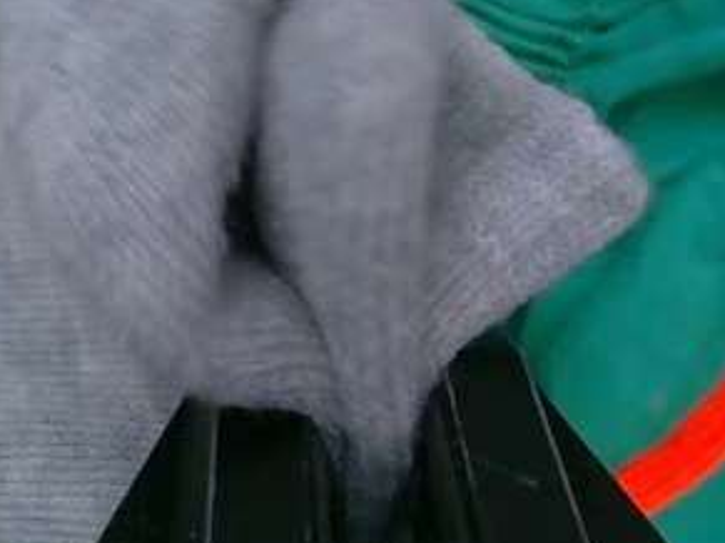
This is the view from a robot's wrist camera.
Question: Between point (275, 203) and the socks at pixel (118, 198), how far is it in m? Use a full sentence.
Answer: Going straight from the socks at pixel (118, 198) to point (275, 203) covers 0.011 m.

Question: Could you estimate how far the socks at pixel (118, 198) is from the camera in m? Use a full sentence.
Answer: The range from the camera to the socks at pixel (118, 198) is 0.066 m.

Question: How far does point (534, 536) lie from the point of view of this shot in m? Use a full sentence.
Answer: From the lens, point (534, 536) is about 0.065 m away.

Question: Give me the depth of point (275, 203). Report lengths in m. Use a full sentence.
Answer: Point (275, 203) appears at a camera distance of 0.068 m.

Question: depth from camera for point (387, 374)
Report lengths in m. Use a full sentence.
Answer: Measured from the camera, point (387, 374) is 0.068 m away.

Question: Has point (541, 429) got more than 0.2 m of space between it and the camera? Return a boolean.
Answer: False

